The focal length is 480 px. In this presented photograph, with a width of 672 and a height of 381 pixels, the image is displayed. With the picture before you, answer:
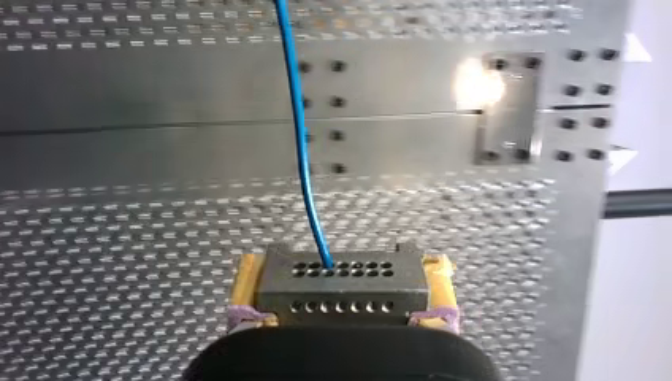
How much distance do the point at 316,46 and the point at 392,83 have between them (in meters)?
0.07

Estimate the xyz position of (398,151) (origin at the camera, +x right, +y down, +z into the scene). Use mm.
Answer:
(56, -48, 439)

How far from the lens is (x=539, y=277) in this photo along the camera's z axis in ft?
1.58

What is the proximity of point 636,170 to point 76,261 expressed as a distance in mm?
559

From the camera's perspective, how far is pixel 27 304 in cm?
45.8

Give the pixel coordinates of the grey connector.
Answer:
(341, 292)

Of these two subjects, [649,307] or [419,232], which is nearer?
[419,232]

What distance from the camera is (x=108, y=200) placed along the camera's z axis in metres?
0.44

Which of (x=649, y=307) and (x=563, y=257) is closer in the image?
(x=563, y=257)

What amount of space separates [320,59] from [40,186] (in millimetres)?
275

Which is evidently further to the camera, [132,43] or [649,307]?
[649,307]

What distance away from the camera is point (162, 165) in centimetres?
43.0

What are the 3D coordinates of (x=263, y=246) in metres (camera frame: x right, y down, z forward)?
(-0.071, 0.041, 0.458)

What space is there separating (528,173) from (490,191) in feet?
0.13

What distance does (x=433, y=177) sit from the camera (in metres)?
0.45

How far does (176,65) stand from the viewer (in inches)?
16.07

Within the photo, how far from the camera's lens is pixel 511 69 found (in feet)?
1.38

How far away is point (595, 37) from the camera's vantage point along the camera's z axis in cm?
42.0
